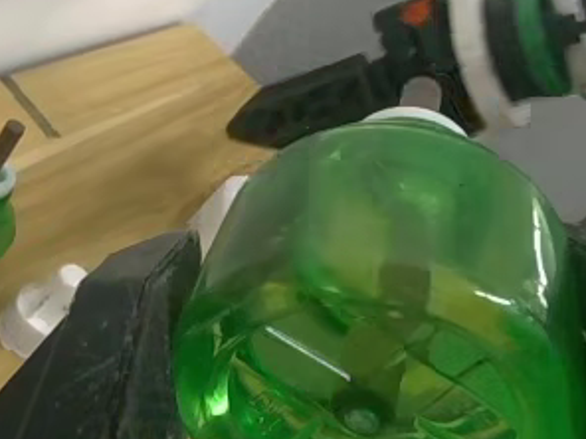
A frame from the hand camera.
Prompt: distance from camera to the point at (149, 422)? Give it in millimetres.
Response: About 73 mm

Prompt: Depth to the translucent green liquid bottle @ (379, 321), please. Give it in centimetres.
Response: About 7.8 cm

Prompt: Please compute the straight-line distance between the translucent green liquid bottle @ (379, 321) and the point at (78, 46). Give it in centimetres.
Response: About 44.1 cm

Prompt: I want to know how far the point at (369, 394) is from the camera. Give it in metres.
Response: About 0.085 m

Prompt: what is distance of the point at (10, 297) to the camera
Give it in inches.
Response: About 12.7 in

